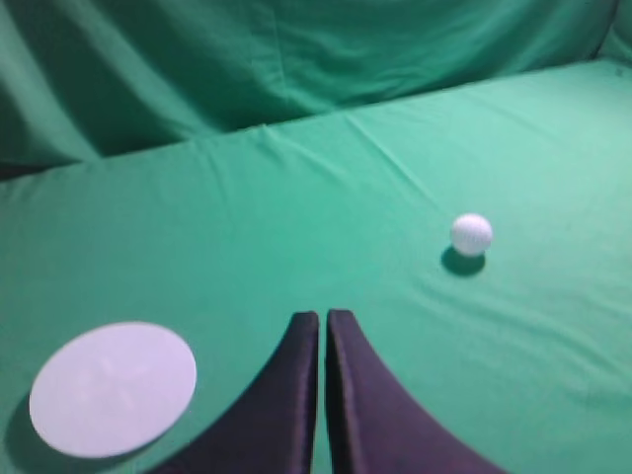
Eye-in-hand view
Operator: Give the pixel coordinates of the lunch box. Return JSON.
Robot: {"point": null}
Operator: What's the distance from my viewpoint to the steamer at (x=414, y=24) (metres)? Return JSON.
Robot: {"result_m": null}
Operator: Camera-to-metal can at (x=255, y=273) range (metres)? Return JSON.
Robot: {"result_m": null}
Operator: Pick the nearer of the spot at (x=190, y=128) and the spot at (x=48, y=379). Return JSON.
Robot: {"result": "spot at (x=48, y=379)"}
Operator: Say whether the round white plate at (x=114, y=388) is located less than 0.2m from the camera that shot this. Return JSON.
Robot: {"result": false}
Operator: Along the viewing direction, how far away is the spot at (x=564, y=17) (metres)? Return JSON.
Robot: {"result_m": 0.859}
